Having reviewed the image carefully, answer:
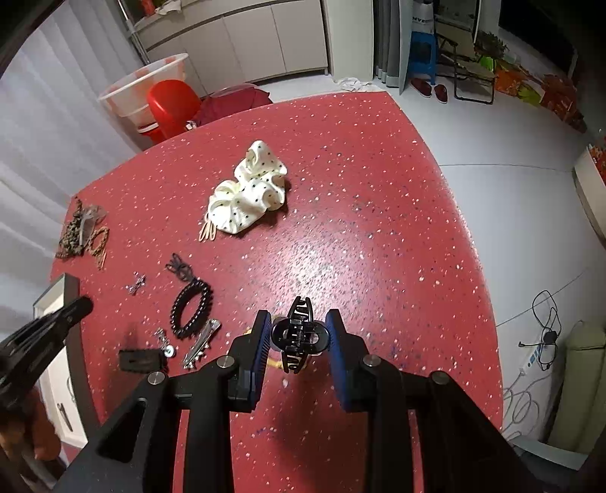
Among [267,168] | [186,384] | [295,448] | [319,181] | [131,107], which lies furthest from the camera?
[131,107]

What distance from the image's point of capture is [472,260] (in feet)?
0.635

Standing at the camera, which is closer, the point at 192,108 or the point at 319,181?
the point at 319,181

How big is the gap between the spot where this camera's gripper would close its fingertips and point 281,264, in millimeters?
101

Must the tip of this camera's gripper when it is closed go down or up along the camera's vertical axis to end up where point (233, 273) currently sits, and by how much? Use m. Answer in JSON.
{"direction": "up", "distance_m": 0.022}

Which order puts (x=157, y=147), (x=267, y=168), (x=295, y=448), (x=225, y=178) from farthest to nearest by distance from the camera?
(x=157, y=147), (x=225, y=178), (x=267, y=168), (x=295, y=448)

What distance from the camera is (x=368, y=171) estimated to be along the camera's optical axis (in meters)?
0.248

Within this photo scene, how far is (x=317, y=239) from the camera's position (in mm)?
227

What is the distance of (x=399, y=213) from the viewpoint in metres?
0.224

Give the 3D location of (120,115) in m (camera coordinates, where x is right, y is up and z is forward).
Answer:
(-0.827, 0.673, 0.697)

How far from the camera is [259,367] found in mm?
78

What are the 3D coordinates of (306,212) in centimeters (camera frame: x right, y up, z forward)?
(1.0, 4.8, 24.0)

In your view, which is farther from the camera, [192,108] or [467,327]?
[192,108]

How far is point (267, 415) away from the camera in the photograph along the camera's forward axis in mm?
175

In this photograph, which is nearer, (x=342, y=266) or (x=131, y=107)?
(x=342, y=266)

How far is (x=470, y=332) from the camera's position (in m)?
0.171

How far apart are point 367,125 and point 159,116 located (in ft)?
2.144

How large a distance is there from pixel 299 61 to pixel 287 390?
1.727 metres

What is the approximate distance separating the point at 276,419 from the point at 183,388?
15.0 cm

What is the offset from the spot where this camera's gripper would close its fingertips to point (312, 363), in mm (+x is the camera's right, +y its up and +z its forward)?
(13, -54, 58)

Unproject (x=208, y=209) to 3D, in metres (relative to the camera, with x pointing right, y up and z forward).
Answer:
(-0.096, 0.054, 0.240)

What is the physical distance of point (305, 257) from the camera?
0.223 meters

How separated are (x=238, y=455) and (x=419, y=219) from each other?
30.3 cm

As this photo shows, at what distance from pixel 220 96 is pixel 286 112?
0.738m

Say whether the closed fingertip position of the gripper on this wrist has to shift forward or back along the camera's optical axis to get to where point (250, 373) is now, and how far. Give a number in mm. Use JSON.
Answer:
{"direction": "back", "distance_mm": 60}

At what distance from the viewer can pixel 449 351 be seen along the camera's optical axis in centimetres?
16.9

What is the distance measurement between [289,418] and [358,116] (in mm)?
383
